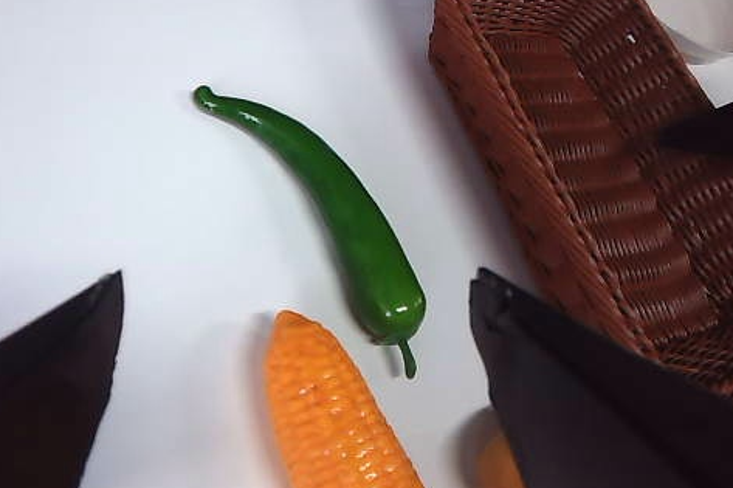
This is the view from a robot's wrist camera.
Q1. Is the basket near x=650, y=240 lost if only the right half of the frame is kept?
Options: no | yes
A1. no

Q2. Is the basket near x=650, y=240's pixel x-coordinate less than half the image width?
Options: yes | no
A2. no

